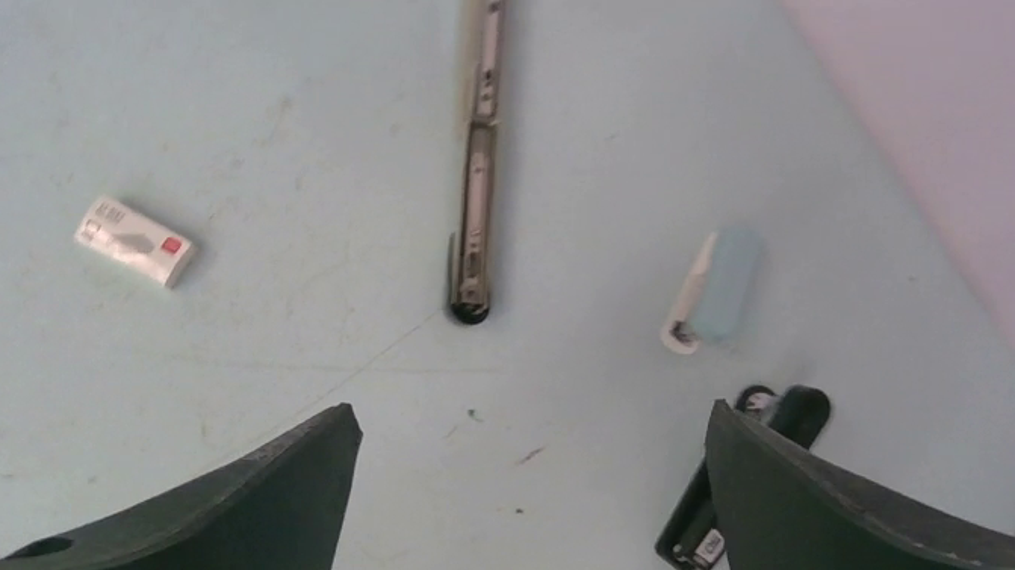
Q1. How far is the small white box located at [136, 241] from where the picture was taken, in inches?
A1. From the viewpoint of this photo, the small white box located at [136, 241] is 14.4 inches away.

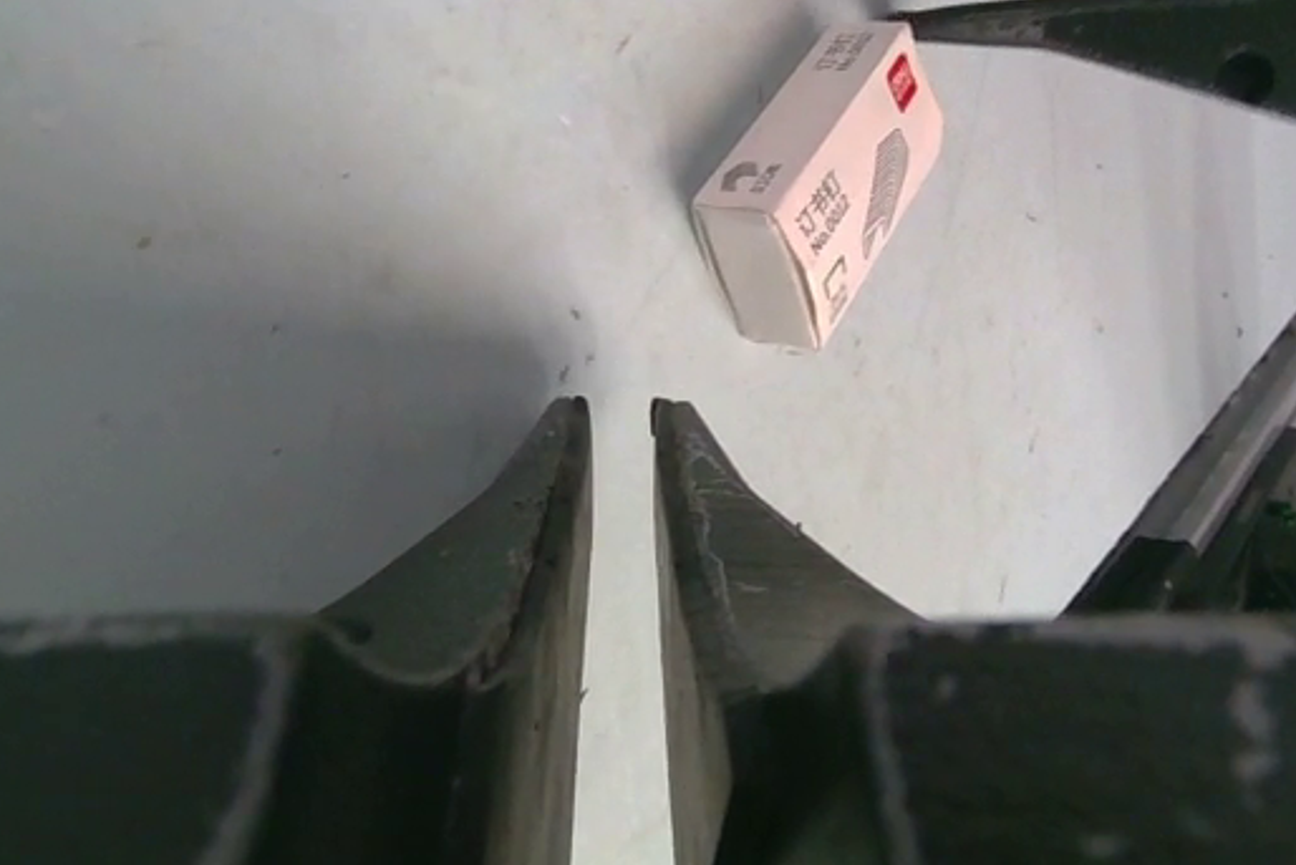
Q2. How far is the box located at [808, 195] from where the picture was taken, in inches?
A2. From the viewpoint of this photo, the box located at [808, 195] is 6.5 inches away.

